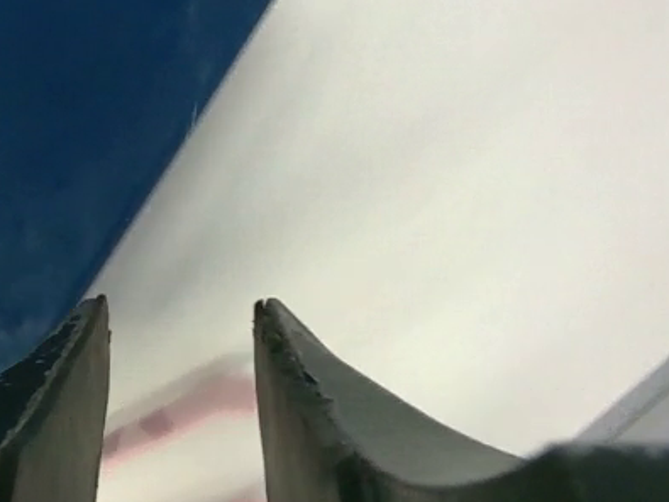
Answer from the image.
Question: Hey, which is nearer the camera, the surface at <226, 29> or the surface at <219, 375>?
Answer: The surface at <226, 29>.

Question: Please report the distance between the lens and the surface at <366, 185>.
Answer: 32.6 centimetres.

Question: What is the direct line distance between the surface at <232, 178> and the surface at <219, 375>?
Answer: 8.1 centimetres.

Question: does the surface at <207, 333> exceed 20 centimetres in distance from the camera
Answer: Yes.

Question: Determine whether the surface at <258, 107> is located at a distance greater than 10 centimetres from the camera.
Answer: Yes.

